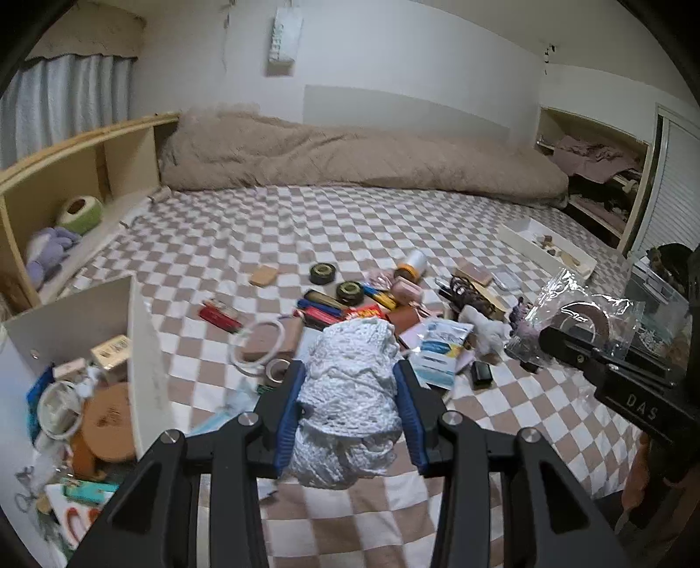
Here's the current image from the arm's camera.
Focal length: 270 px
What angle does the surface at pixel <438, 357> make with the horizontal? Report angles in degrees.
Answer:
32°
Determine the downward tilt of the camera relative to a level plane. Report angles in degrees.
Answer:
36°
